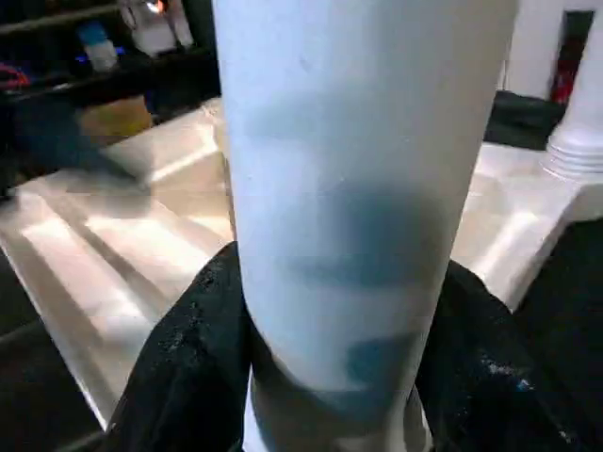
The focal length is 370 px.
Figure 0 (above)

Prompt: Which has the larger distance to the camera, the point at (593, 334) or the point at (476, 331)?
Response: point at (593, 334)

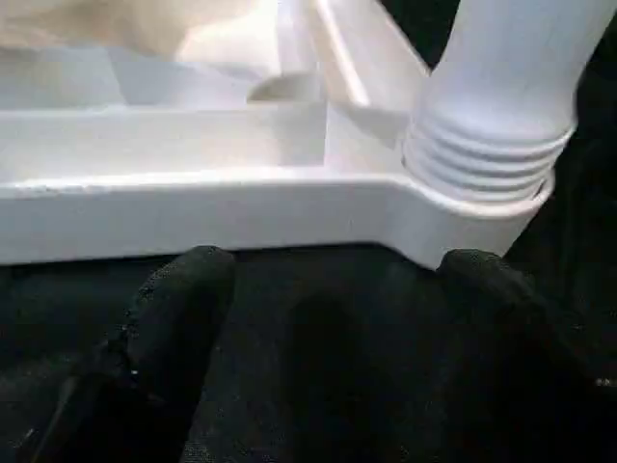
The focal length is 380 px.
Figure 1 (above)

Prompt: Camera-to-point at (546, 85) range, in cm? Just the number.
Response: 12.8

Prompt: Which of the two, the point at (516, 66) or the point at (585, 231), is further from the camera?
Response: point at (585, 231)

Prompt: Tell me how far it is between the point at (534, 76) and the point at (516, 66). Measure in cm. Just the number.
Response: 0.7

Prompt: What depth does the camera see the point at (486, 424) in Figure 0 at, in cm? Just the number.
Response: 6.3

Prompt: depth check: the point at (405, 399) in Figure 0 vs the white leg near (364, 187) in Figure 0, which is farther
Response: point at (405, 399) in Figure 0

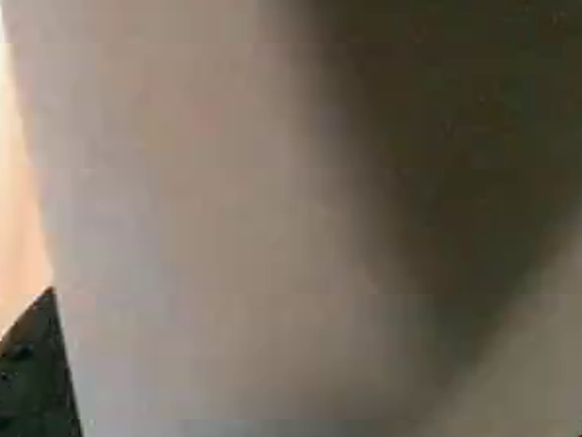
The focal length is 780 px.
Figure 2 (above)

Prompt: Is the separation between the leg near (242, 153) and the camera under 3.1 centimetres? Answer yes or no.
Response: No.

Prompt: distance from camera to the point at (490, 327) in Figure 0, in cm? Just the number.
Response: 6.9

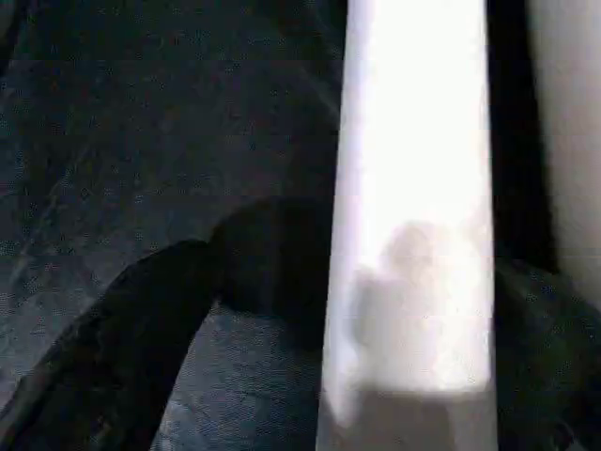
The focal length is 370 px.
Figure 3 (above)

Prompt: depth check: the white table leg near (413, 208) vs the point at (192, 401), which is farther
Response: point at (192, 401)

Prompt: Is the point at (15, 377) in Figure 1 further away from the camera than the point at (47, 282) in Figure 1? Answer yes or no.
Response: No.

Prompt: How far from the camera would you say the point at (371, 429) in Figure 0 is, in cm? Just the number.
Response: 8.0

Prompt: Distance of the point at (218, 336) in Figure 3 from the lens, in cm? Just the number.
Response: 12.5

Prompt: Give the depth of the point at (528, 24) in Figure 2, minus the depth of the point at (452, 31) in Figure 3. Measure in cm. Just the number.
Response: -3.6

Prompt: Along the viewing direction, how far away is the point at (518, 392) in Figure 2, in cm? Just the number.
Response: 5.9

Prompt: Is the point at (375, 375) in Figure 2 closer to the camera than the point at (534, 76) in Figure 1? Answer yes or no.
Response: Yes.

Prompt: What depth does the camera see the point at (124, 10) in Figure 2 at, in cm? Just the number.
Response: 4.4

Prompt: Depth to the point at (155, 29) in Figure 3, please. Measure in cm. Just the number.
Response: 14.0

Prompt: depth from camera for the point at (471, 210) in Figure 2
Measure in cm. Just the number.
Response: 4.8

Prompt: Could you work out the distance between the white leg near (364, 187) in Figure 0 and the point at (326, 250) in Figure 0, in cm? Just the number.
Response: 1.2

